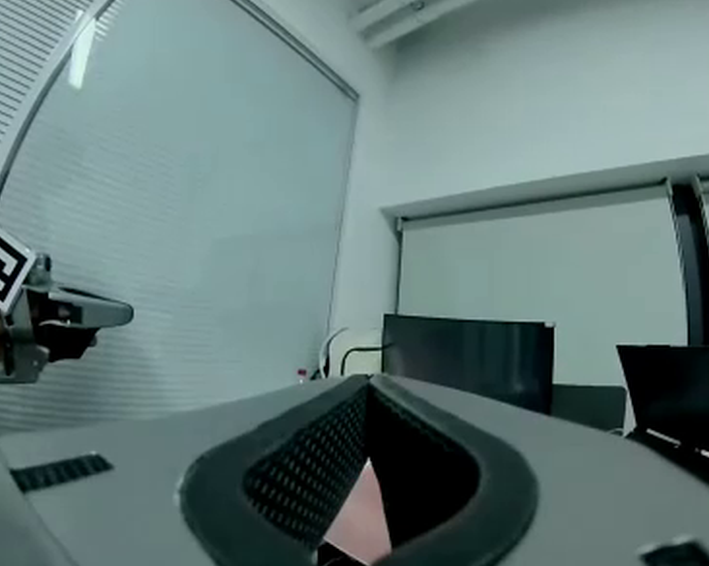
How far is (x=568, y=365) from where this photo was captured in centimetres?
99.3

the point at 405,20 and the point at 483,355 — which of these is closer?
the point at 483,355

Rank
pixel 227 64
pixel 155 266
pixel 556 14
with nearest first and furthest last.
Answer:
pixel 155 266 < pixel 227 64 < pixel 556 14

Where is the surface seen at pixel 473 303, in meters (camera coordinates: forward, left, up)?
(1.287, -0.540, -0.102)

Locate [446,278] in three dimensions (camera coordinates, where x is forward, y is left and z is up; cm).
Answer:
(139.0, -44.6, 1.7)

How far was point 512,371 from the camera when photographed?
2.709ft

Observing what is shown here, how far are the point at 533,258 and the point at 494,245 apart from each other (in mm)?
188

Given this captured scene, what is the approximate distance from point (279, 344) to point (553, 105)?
152.9cm

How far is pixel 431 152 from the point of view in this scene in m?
1.38

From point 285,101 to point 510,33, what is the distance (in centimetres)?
131.6

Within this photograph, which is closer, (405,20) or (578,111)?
(578,111)

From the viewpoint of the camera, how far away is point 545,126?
1.01m

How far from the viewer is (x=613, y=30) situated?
77.3 centimetres

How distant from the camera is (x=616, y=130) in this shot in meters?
0.81

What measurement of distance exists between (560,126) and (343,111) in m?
1.05

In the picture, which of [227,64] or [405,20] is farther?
[405,20]

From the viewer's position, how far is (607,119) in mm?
832

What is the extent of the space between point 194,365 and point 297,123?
3.310 ft

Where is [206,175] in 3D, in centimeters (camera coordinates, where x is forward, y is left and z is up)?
(85.7, 48.7, 33.6)

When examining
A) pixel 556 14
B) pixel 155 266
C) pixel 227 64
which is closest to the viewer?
pixel 155 266

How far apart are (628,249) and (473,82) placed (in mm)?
1122

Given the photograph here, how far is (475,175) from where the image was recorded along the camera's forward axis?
120.1 cm

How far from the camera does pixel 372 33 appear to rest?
1.41 meters
